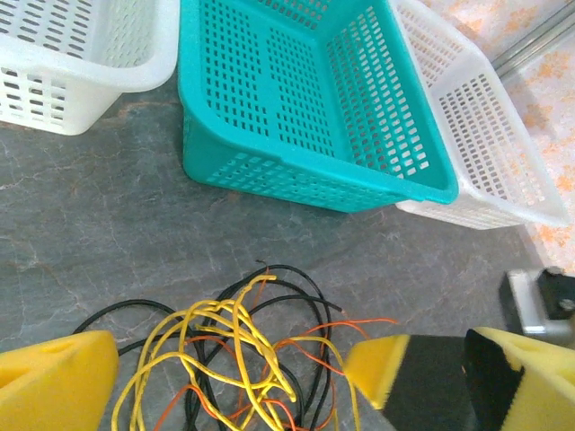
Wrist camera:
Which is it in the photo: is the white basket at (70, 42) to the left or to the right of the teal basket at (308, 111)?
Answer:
left
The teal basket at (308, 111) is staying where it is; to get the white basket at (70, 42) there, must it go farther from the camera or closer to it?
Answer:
farther
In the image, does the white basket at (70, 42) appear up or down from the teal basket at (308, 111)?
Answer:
up
